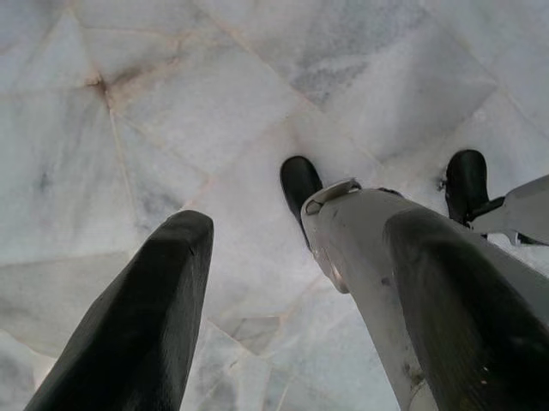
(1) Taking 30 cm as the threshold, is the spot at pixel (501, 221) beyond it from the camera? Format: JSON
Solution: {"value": true}
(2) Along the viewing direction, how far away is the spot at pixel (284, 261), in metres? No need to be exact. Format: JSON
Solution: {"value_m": 0.66}
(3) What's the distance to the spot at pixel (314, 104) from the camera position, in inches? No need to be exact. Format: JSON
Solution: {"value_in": 24}
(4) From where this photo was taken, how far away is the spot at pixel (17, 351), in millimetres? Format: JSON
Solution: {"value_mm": 677}
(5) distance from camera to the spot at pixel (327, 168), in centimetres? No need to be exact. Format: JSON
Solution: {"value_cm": 64}
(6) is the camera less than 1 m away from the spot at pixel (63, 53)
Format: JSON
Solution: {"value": true}
